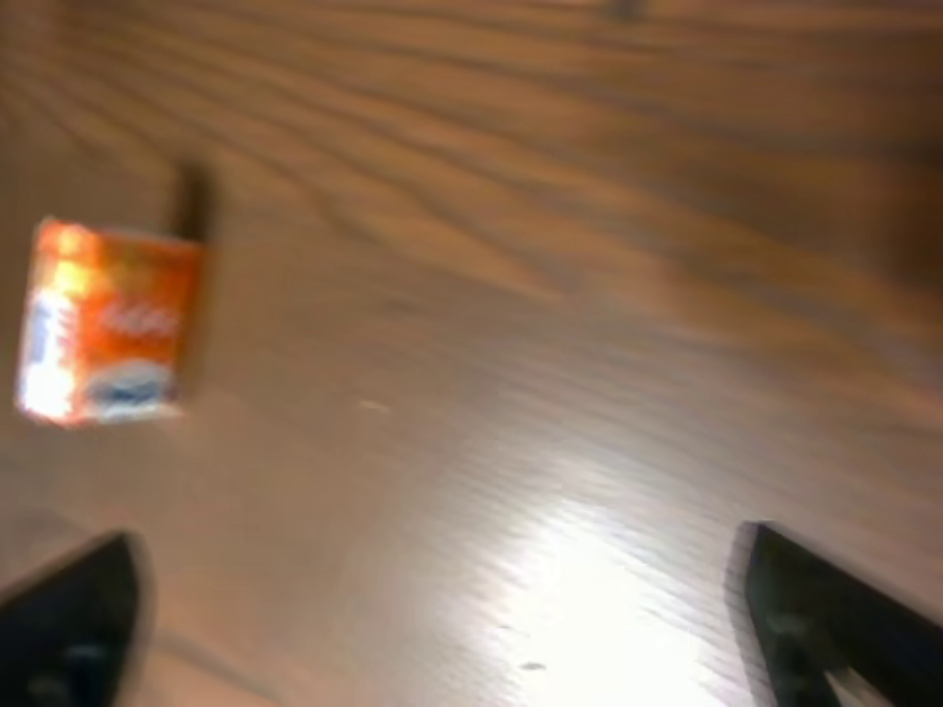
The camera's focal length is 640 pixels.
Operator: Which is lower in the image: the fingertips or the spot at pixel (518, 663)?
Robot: In the image, the spot at pixel (518, 663) appears lower than the fingertips.
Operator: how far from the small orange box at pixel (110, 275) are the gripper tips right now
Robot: I estimate 0.193 m.
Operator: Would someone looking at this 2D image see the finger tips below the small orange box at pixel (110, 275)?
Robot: Yes.
